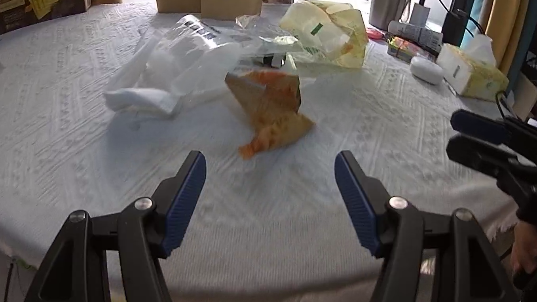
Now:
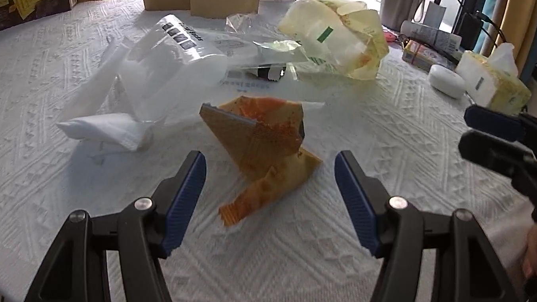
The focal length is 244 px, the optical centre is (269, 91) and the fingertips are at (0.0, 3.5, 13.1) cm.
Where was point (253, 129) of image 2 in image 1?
[263, 92]
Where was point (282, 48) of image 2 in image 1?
[282, 42]
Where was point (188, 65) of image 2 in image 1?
[210, 51]
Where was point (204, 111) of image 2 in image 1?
[228, 78]
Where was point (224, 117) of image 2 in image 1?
[242, 82]
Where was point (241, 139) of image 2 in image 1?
[255, 99]
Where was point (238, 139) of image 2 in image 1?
[252, 100]
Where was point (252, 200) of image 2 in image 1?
[263, 141]
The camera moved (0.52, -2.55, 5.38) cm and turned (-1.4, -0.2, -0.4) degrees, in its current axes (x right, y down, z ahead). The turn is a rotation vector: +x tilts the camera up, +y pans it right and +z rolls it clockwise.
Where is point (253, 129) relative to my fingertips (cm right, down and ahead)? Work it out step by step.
In image 1: (263, 92)
Lens distortion: small
Corrected for the turn = (263, 92) rotated by (1.4, 0.2, 0.4) degrees = (264, 86)
Shift in y = 86 - 129 = -43 px
Pixels from centre = 86 - 91 = -5 px
Depth = (focal length × move down - pixels from centre × move ahead) / shift = (244 × (-2.55) - (-5) × 5.38) / (-43) = (-622.2 - (-26.9)) / (-43) = -595.3 / (-43) = 13.8 cm
Right of the camera = (x - centre x) × depth / focal length = (253 - 269) × 13.8 / 244 = -0.9 cm
Down from the camera = (y - centre y) × depth / focal length = (129 - 91) × 13.8 / 244 = 2.1 cm
From the fingertips = (right, down, depth) - fingertips = (-0.9, 2.1, 13.8) - (0.0, 3.5, 13.1) = (-0.9, -1.4, 0.7) cm
If I closed now, would that point be between the fingertips? maybe
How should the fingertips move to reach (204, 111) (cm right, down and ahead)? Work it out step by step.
In image 1: (228, 78)
Lens distortion: small
Corrected for the turn = (228, 78) rotated by (1.4, 0.2, 0.4) degrees = (229, 72)
Shift in y = 72 - 111 = -39 px
Pixels from centre = 72 - 91 = -19 px
Depth = (focal length × move down - pixels from centre × move ahead) / shift = (244 × (-2.55) - (-19) × 5.38) / (-39) = (-622.2 - (-102.22)) / (-39) = -519.98 / (-39) = 13.3 cm
Right of the camera = (x - centre x) × depth / focal length = (204 - 269) × 13.3 / 244 = -3.5 cm
Down from the camera = (y - centre y) × depth / focal length = (111 - 91) × 13.3 / 244 = 1.1 cm
From the fingertips = (right, down, depth) - fingertips = (-3.5, 1.1, 13.3) - (0.0, 3.5, 13.1) = (-3.5, -2.4, 0.2) cm
If I closed now, would that point be between the fingertips? no
